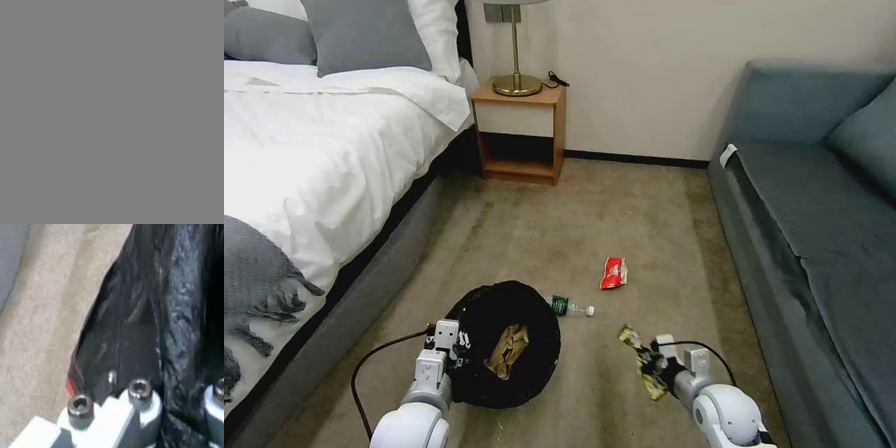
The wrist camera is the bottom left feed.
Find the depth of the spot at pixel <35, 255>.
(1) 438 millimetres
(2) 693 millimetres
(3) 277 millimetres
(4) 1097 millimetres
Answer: 2
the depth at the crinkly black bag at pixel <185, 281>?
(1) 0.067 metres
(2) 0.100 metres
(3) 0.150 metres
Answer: 2
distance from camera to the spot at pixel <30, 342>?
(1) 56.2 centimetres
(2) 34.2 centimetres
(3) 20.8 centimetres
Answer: 1
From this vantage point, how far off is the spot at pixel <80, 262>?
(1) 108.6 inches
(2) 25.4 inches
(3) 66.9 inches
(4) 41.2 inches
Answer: 2
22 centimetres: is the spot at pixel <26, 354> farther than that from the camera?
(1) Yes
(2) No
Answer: 1
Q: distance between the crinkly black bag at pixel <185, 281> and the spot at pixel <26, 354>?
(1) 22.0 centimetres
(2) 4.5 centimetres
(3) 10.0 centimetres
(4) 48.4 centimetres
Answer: 4
